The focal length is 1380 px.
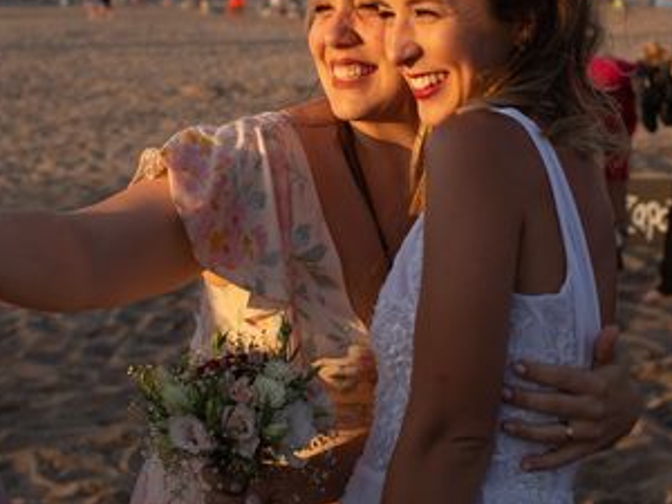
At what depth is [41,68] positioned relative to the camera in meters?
26.4

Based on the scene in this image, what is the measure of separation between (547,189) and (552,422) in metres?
0.35

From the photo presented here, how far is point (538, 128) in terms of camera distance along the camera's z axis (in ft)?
6.47

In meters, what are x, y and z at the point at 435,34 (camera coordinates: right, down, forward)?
(0.15, -0.32, 2.08)

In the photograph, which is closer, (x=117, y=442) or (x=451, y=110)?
(x=451, y=110)

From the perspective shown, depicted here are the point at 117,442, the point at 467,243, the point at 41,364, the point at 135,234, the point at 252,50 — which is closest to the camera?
the point at 467,243

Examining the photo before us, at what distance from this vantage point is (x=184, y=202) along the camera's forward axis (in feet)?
7.53

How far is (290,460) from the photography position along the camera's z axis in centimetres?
200

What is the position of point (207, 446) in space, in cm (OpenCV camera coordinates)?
(-18, 28, 193)

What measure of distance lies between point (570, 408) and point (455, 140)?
1.41ft

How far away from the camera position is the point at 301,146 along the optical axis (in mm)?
2403

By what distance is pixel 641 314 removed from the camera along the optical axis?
834 cm

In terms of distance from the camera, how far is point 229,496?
6.50 ft

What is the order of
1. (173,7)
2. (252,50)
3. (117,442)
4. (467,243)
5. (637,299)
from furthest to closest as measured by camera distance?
(173,7) > (252,50) > (637,299) > (117,442) > (467,243)

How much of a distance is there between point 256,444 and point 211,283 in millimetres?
579

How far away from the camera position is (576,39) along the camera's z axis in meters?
2.13

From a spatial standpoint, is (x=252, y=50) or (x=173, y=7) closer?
(x=252, y=50)

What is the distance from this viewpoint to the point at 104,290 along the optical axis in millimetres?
2263

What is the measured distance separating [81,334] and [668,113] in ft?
12.3

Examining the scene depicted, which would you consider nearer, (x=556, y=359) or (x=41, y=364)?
(x=556, y=359)

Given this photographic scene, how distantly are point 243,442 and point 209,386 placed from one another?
97 mm

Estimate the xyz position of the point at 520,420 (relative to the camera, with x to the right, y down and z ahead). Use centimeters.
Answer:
(26, 24, 201)

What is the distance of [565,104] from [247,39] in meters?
37.9
